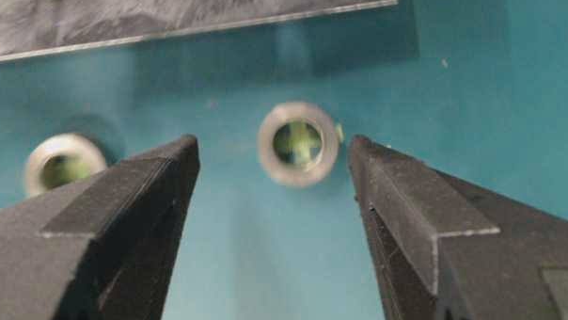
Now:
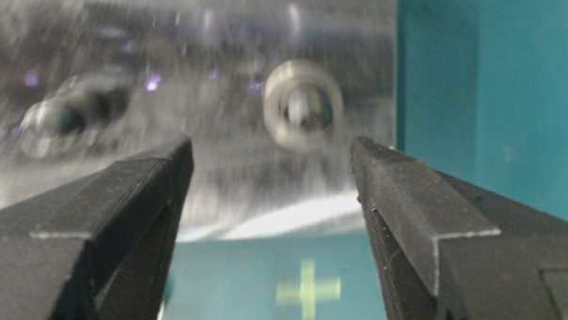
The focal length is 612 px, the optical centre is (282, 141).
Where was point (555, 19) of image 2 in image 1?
out of view
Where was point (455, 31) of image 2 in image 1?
out of view
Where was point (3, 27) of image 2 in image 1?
out of view
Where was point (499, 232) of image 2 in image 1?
on the gripper
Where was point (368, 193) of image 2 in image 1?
on the gripper
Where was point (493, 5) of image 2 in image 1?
out of view
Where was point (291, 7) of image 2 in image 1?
out of view
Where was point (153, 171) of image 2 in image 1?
on the gripper
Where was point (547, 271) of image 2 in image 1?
on the gripper
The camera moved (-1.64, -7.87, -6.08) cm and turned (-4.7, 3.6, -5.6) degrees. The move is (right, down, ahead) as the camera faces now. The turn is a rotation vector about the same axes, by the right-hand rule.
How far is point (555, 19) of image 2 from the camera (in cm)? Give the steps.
Same point in image 1: out of view, so can't triangulate
Depth by eye: about 23.7 cm
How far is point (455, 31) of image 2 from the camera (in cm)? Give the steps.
Same point in image 1: out of view, so can't triangulate
Depth by eye: about 23.6 cm
